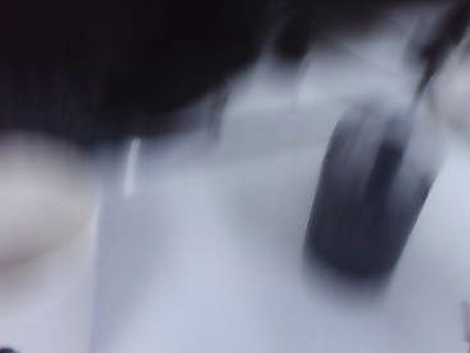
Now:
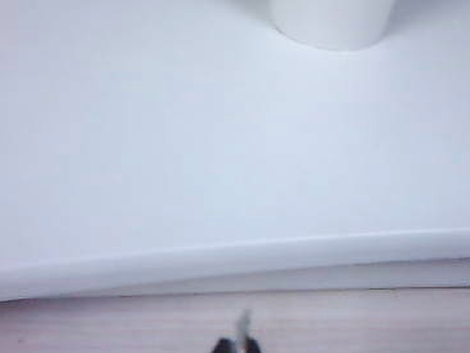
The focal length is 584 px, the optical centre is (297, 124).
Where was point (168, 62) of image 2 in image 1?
out of view
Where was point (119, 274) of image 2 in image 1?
out of view
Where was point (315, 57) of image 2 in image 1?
out of view
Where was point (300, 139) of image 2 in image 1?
out of view
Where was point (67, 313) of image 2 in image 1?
out of view
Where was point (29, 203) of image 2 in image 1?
out of view
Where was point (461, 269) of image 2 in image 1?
out of view
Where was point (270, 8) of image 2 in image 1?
out of view
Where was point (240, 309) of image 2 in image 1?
out of view
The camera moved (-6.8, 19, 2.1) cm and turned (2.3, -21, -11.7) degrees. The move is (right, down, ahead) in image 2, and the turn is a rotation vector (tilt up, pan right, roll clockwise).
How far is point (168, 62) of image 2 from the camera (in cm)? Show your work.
Same point in image 1: out of view, so can't triangulate
Depth by eye ≈ 29.3 cm
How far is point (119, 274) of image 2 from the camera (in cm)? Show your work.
Same point in image 1: out of view, so can't triangulate
Depth by eye ≈ 20.1 cm
